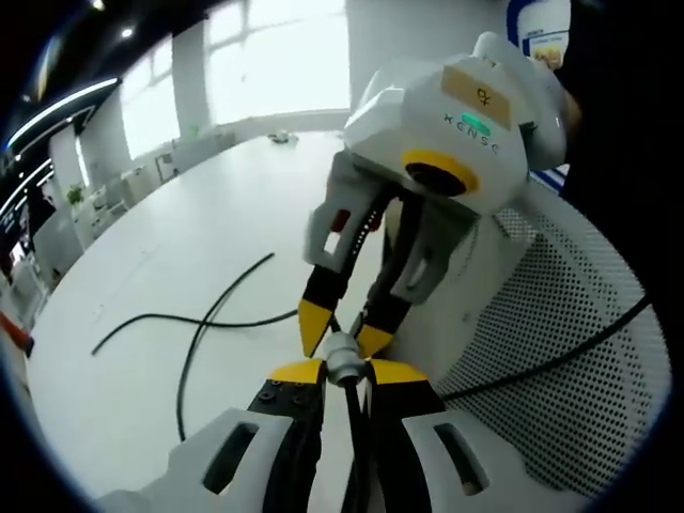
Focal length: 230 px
Quick one: depth of the gland @ x=340, y=352?
A: 9 inches B: 6 inches C: 12 inches D: 4 inches
Answer: D
What's the distance from my viewpoint to the spot at pixel x=263, y=403? No need to be exact.
Answer: 3 inches
Verify: the spot at pixel x=432, y=252 has smaller depth from the camera than the spot at pixel x=320, y=150.
A: No B: Yes
Answer: B
Camera distance of the spot at pixel x=283, y=394?
A: 3 inches B: 1 inch
Answer: A
How far back from the lens is the spot at pixel x=249, y=394?
A: 66 inches B: 8 inches C: 33 inches D: 17 inches
Answer: B
If I'm looking through this camera, how far away is the spot at pixel x=255, y=83?
A: 16 inches B: 67 inches C: 33 inches
Answer: B
distance from camera to the spot at pixel x=331, y=363?
A: 3 inches B: 2 inches C: 4 inches
Answer: C
